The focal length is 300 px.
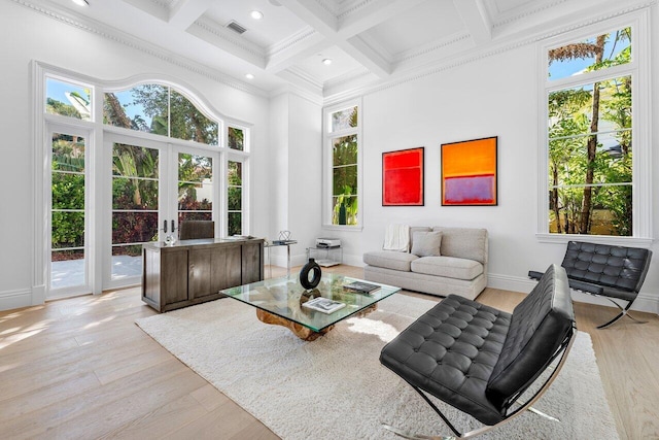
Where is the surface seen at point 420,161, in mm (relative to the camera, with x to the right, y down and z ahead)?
(1532, -987, 5031)

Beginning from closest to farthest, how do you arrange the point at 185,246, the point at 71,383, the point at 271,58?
the point at 71,383, the point at 185,246, the point at 271,58

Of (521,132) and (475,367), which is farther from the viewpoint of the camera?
(521,132)

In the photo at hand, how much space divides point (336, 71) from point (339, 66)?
0.22 m

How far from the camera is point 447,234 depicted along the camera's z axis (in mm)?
4398

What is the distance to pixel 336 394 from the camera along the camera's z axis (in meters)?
1.82

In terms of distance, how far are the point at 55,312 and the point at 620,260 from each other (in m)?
5.92

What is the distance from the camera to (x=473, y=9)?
356 cm

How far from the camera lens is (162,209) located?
15.1 ft

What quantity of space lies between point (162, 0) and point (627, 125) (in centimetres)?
576

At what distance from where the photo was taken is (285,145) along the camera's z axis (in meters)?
5.80

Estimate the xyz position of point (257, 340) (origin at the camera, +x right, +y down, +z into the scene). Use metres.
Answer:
(-0.60, 1.02, 2.52)

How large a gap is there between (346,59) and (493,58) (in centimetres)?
230

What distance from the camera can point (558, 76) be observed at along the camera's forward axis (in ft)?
12.8

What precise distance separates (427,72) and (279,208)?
3.57 meters

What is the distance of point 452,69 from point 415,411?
15.8ft

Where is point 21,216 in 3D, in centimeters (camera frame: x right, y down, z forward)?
(-343, -3, 333)

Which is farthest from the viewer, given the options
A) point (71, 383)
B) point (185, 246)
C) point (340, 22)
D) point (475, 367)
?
point (340, 22)

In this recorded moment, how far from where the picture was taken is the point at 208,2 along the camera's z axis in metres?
3.42

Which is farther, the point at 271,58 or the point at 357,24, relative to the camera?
the point at 271,58

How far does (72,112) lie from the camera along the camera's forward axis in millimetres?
3754

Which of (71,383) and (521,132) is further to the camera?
(521,132)

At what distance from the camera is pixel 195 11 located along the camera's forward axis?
3.60 metres
